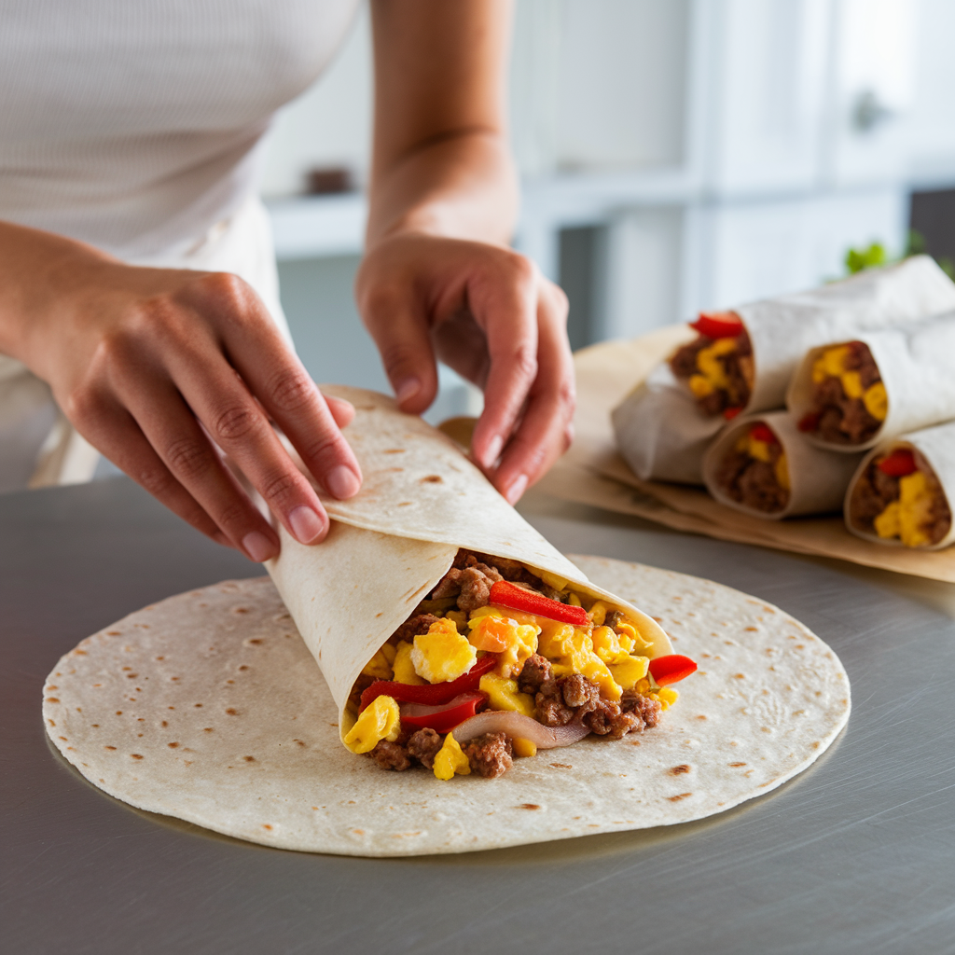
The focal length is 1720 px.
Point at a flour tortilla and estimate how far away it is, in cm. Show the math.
Position in the image: (295, 781)
Endpoints: (48, 734), (845, 717)
Apparent size = √((845 − 48)² + (734 − 717)²) = 797 px
True size ≈ 27.6 cm
Depth = focal length × true size ÷ apparent size = 1720 × 27.6 ÷ 797 = 59.6 cm
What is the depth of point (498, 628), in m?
0.595
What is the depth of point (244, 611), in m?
0.707
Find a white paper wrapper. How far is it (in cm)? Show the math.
Position in the image: (802, 463)
Endpoints: (711, 448), (848, 484)
Apparent size = √((848 − 711)² + (484 − 448)²) = 142 px
True size ≈ 6.9 cm
Depth = focal length × true size ÷ apparent size = 1720 × 6.9 ÷ 142 = 83.6 cm
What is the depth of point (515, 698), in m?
0.600
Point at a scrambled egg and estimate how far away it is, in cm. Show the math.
Position in the image: (907, 512)
Endpoints: (899, 538), (921, 472)
Apparent size = √((921 − 899)² + (538 − 472)²) = 70 px
True size ≈ 3.2 cm
Depth = focal length × true size ÷ apparent size = 1720 × 3.2 ÷ 70 = 78.6 cm
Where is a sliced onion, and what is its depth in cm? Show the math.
Position in the image: (519, 728)
Endpoints: (454, 726), (588, 734)
Apparent size = √((588 − 454)² + (734 − 726)²) = 134 px
True size ≈ 4.6 cm
Depth = focal length × true size ÷ apparent size = 1720 × 4.6 ÷ 134 = 59.0 cm
